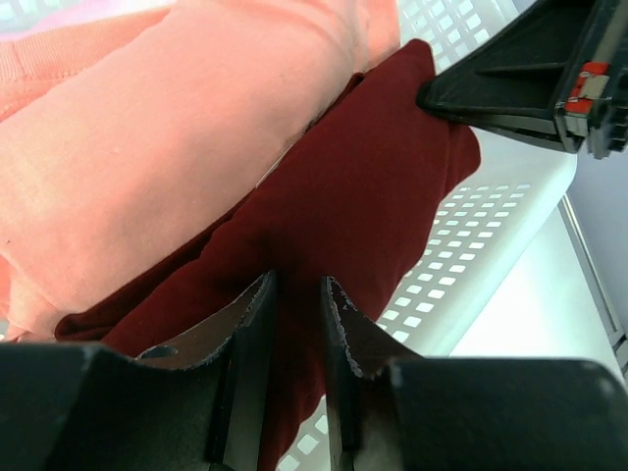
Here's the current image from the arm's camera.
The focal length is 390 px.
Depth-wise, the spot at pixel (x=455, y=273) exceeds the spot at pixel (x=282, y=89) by 37 mm.
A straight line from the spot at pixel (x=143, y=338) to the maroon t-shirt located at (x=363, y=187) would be 101 mm long.
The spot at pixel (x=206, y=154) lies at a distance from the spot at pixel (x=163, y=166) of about 17 mm.
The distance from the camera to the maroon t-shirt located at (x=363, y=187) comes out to 162 mm.
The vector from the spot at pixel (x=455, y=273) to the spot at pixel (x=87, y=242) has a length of 170 mm.
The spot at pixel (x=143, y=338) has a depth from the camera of 123 mm.
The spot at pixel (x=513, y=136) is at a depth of 204 mm.
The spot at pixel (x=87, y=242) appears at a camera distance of 132 mm.
